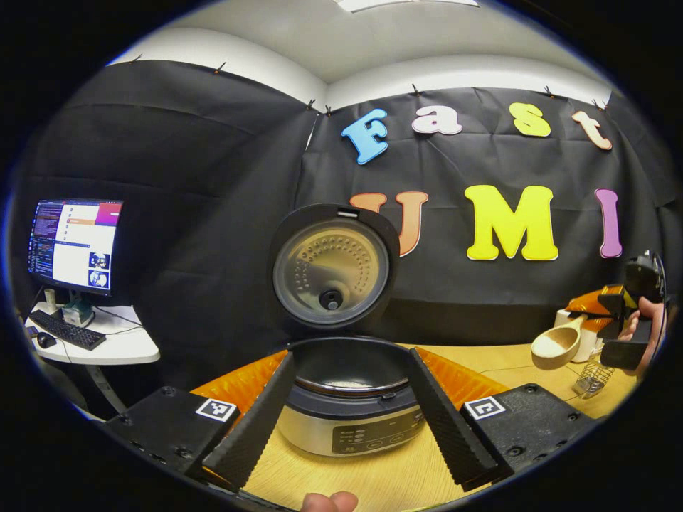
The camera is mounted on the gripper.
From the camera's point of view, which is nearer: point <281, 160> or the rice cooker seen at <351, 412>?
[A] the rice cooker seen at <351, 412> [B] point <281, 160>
A

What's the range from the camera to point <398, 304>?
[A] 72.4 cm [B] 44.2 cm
A

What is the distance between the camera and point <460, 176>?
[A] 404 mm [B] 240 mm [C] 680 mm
C

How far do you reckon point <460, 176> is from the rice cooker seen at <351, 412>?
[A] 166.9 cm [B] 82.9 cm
B

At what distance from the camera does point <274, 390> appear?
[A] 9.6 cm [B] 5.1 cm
A

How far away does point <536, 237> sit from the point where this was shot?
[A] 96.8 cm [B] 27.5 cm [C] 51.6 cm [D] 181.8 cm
C

